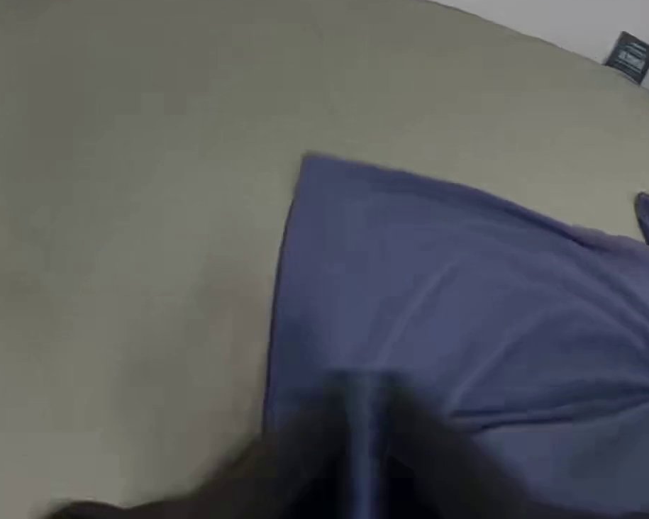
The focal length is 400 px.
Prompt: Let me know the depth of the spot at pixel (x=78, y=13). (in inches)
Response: roughly 20.3 in

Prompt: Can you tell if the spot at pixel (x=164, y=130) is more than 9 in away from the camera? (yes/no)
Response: yes

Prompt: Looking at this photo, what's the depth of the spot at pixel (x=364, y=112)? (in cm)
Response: roughly 47.8 cm

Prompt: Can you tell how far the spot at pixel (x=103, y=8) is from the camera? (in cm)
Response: roughly 53.9 cm

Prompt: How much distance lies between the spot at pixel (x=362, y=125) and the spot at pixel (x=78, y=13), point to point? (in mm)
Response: roughly 534 mm

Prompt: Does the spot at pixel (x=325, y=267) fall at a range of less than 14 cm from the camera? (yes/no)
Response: no

